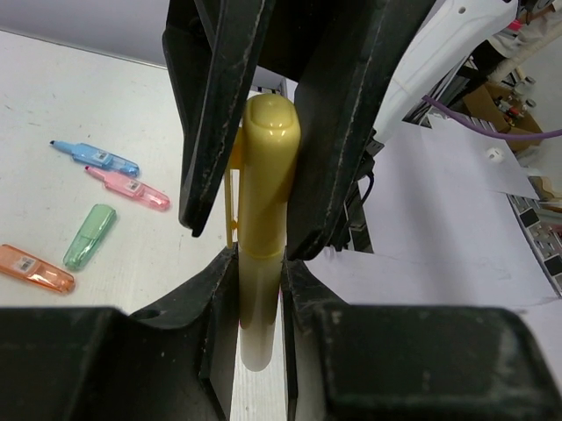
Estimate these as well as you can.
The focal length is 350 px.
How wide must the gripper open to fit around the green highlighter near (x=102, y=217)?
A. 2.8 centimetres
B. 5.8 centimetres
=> A. 2.8 centimetres
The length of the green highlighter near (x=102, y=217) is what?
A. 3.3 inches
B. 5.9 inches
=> A. 3.3 inches
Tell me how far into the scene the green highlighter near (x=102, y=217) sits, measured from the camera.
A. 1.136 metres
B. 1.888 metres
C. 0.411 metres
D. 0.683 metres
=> C. 0.411 metres
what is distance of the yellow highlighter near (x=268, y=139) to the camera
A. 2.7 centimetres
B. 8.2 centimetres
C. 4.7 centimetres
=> B. 8.2 centimetres
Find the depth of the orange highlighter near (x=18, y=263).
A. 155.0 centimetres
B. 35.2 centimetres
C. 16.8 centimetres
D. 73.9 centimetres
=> B. 35.2 centimetres
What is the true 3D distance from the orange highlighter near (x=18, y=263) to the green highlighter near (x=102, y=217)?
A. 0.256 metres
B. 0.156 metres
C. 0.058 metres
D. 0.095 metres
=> D. 0.095 metres
